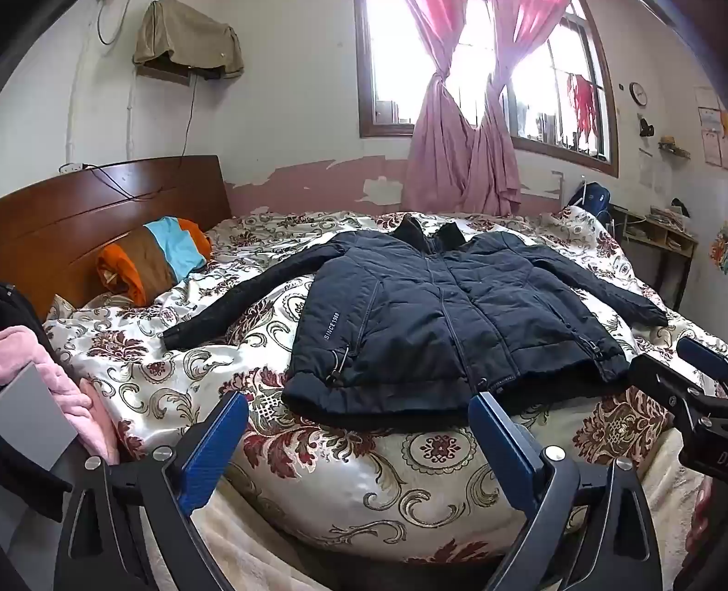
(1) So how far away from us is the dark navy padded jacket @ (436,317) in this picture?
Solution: 0.407 metres.
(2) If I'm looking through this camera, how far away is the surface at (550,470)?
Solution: It's roughly 0.057 metres from the lens.
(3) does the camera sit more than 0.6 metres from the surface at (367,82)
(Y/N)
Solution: Y
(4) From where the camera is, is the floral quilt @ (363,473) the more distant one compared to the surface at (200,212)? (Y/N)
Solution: N
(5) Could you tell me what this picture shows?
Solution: A bedroom seen from above a robot's open grippers, with a dark padded coat laid out on a patterned bed in front of a window with pink curtains.
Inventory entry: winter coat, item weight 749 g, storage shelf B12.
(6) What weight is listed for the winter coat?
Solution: 749 g
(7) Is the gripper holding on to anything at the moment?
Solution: No, nothing
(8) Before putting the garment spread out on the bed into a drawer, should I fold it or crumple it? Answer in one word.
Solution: Fold
